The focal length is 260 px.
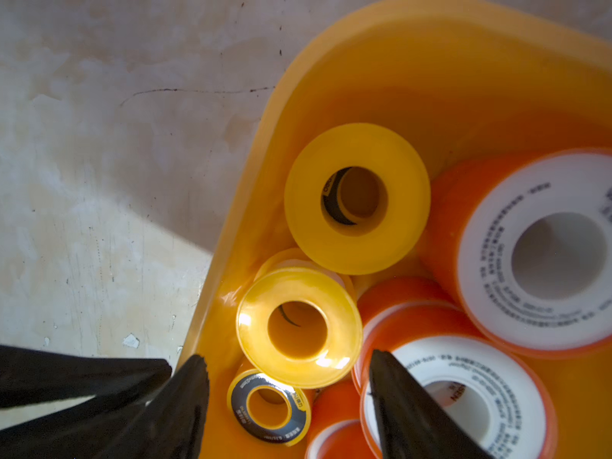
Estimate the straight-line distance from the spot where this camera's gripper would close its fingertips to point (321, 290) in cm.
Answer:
3.2

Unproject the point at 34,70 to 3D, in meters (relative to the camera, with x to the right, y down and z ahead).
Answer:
(-0.182, -0.100, 0.158)

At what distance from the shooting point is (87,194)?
0.563ft

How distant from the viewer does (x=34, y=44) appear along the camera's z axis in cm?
15.5

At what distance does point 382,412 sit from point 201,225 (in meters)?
0.137

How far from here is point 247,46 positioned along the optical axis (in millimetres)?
144

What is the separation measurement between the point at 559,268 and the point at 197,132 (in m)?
0.188

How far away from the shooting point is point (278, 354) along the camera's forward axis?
121 millimetres

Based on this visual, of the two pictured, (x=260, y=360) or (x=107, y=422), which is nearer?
(x=107, y=422)

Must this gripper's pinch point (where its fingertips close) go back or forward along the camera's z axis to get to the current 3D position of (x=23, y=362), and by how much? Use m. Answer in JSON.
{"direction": "back", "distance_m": 0.018}

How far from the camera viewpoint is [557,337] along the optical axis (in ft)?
0.345

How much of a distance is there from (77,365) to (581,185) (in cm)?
19.0

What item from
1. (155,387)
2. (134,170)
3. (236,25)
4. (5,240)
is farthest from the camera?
(5,240)

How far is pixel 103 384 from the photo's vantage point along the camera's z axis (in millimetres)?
91

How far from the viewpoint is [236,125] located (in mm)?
153

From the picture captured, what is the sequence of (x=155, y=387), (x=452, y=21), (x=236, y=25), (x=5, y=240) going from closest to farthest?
(x=452, y=21) → (x=155, y=387) → (x=236, y=25) → (x=5, y=240)

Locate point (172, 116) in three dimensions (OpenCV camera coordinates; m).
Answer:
(-0.085, -0.067, 0.155)

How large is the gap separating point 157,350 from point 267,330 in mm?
126

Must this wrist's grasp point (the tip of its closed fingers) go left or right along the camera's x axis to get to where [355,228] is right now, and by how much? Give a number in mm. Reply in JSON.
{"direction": "right", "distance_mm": 28}

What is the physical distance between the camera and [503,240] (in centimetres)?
10.1

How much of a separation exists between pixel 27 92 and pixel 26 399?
0.627 ft

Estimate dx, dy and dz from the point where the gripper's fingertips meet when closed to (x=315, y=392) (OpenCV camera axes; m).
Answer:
(0.011, 0.049, 0.072)

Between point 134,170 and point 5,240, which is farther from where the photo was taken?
point 5,240

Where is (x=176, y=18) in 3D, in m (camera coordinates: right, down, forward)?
(-0.077, -0.117, 0.144)

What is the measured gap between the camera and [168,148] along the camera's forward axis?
0.160m

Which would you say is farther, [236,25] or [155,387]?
[236,25]

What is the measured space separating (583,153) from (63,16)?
0.274 metres
